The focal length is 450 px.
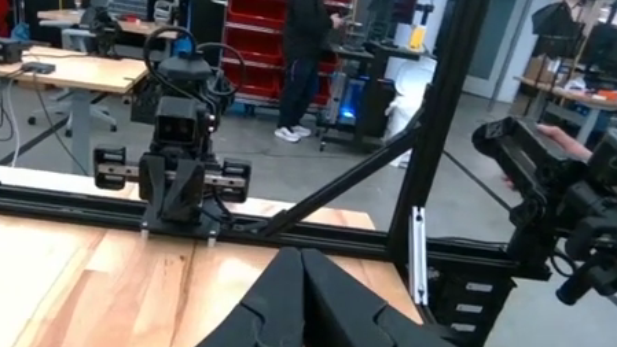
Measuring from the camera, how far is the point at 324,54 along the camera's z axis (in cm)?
455.4

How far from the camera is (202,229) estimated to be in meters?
0.70

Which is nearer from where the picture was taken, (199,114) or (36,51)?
(199,114)

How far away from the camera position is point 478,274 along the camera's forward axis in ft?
2.59

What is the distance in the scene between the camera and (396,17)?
4.26m

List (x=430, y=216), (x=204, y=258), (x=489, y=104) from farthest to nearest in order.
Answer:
(x=489, y=104), (x=430, y=216), (x=204, y=258)

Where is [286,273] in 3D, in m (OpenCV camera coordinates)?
(-0.005, 0.020, 0.088)

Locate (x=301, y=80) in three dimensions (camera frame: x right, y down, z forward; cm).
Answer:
(-7.9, -87.8, 427.5)

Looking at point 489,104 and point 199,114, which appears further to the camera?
point 489,104

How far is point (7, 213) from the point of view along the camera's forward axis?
65.7cm

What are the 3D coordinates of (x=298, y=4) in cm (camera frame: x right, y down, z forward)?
(-10.2, -154.7, 417.2)

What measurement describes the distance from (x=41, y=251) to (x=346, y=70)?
13.561 ft

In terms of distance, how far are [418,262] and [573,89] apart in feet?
17.40

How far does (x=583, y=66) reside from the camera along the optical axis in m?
5.16

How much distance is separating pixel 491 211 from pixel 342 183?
3157 millimetres

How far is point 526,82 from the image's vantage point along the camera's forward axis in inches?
209.35

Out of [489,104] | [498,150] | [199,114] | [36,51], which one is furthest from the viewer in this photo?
[489,104]

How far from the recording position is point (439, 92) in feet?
2.21

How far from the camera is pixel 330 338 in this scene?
73 mm

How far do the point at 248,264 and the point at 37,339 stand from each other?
306 millimetres

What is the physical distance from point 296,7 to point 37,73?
2813mm

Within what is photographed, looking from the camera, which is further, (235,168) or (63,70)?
(63,70)

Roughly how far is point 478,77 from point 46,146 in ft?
15.38
